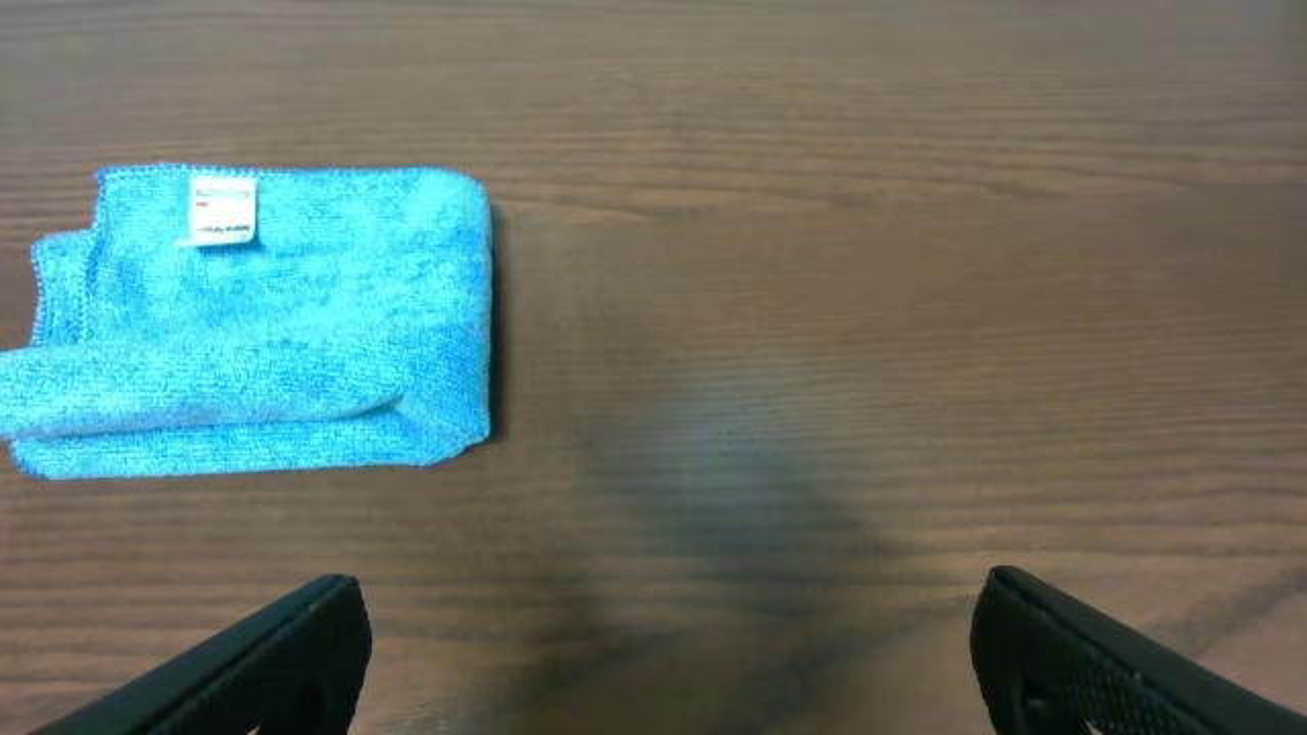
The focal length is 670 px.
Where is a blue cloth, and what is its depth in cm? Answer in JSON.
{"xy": [278, 354], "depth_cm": 21.1}
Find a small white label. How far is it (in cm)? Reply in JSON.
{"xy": [219, 192], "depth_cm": 24.6}
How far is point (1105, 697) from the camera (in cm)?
6.8
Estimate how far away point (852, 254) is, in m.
0.292
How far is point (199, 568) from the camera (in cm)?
20.6
